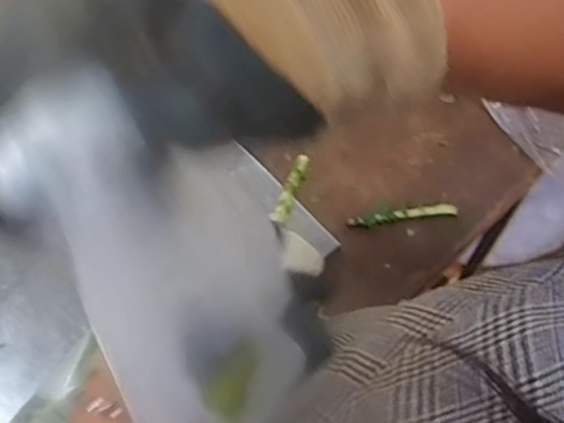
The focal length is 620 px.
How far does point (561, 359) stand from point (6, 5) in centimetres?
101.2

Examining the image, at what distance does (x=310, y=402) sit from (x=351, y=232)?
41.8 centimetres

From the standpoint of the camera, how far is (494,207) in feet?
2.40

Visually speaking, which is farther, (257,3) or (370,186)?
(370,186)

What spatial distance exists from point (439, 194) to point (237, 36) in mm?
604

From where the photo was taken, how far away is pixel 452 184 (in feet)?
2.44

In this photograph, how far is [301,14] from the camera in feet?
0.62

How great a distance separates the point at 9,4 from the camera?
3.280 ft

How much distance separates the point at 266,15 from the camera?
0.18 meters

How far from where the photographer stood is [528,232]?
1.22 meters

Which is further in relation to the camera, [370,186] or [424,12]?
[370,186]

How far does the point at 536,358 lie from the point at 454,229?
510 millimetres

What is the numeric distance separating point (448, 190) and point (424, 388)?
51.4 centimetres

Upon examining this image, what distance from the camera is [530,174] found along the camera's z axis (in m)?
0.76

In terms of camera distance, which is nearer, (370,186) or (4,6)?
(370,186)

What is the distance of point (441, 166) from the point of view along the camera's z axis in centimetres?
74.6

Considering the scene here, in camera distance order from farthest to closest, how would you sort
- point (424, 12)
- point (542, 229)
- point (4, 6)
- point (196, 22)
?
1. point (542, 229)
2. point (4, 6)
3. point (424, 12)
4. point (196, 22)

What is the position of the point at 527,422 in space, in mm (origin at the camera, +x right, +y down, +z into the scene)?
(87, 75, 214)

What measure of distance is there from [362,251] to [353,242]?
14 mm

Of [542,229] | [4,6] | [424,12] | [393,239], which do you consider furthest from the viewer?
[542,229]

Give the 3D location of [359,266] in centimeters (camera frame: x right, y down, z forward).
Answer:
(9.3, 6.5, 72.8)

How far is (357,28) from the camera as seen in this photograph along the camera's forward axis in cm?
19.6

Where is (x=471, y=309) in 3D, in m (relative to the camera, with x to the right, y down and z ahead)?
(0.090, 0.047, 0.289)
